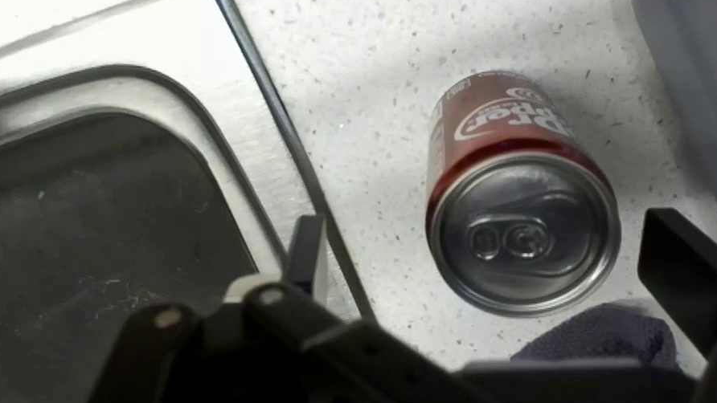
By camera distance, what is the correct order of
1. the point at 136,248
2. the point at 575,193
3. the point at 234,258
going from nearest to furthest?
1. the point at 575,193
2. the point at 234,258
3. the point at 136,248

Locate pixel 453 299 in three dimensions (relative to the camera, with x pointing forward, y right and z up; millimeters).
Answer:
(295, 47, -49)

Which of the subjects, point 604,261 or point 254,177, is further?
point 254,177

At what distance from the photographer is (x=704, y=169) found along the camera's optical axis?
25.5cm

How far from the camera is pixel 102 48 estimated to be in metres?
0.26

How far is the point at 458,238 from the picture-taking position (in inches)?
6.62

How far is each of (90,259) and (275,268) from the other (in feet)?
0.52

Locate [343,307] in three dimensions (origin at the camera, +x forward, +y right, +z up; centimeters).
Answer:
(29.3, -0.7, -5.2)

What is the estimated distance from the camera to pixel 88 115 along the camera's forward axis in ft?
0.90

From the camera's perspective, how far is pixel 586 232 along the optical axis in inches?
6.44

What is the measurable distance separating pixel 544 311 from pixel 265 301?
9.6cm

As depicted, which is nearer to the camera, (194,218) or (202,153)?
(202,153)

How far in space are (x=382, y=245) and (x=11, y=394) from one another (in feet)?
1.32

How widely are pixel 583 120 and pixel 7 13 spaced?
0.26m

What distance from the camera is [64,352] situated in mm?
476

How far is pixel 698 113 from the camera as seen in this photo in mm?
242

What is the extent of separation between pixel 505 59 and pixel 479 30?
0.055 ft

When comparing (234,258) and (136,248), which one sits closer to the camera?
(234,258)

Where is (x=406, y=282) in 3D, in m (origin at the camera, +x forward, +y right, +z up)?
(0.293, 0.024, -0.040)

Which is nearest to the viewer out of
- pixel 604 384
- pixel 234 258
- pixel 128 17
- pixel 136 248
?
pixel 604 384

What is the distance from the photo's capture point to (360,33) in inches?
9.78

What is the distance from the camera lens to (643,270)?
0.16 metres
